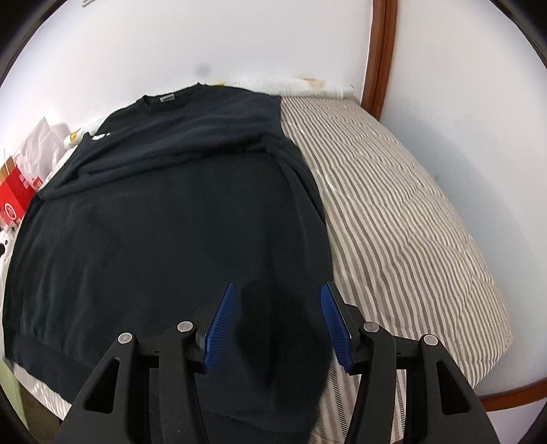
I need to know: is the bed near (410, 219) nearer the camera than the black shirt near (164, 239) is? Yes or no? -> no
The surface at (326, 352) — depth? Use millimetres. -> 123 mm
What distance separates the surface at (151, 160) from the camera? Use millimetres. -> 244 mm
